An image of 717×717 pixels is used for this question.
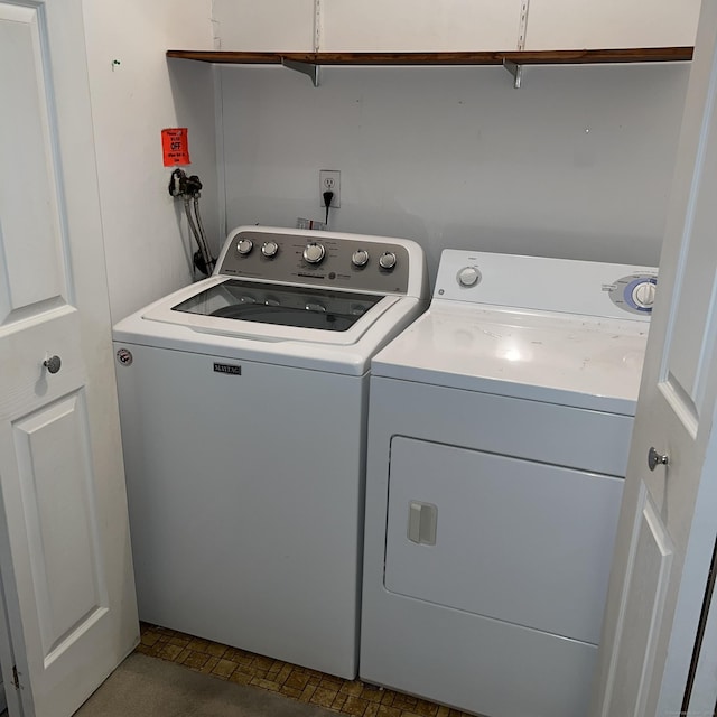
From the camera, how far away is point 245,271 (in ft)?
7.30

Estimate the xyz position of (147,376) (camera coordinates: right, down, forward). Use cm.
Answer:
(-54, 5, 181)

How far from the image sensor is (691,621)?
1001 mm

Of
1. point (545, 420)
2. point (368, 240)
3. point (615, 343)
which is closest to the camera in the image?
point (545, 420)

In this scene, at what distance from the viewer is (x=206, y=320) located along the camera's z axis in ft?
6.06

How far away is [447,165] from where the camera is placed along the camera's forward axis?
7.18 feet

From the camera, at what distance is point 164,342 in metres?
1.77

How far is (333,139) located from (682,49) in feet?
3.43

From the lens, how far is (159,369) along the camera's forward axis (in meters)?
1.79

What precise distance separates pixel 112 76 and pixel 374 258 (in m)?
0.86

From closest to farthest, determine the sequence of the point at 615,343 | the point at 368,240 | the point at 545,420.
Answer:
the point at 545,420
the point at 615,343
the point at 368,240

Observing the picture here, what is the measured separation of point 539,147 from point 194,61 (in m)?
1.09

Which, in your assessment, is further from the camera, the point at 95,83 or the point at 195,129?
the point at 195,129

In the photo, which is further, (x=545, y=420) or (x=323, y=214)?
(x=323, y=214)

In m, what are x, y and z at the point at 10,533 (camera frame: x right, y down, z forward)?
(-0.74, 0.37, 1.49)

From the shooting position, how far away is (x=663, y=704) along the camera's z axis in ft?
3.46

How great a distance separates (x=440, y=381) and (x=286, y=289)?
2.51 ft

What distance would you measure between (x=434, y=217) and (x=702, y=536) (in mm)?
1483

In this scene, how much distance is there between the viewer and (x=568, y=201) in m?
2.10

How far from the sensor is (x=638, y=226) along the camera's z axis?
2.05m

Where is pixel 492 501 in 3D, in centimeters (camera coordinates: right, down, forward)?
(30, 32, 160)

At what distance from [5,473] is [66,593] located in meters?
0.40

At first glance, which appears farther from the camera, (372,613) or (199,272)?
(199,272)
